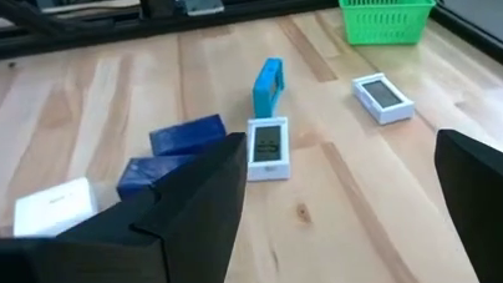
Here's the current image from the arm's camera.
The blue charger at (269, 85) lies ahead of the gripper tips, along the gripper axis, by 25.8 cm.
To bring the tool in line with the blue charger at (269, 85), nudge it left.
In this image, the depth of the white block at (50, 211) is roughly 26.3 cm.
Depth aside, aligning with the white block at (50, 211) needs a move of 18.3 cm to the left and 11.5 cm down.
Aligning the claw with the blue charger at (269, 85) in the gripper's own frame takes 5.1 cm to the left and 7.7 cm down.
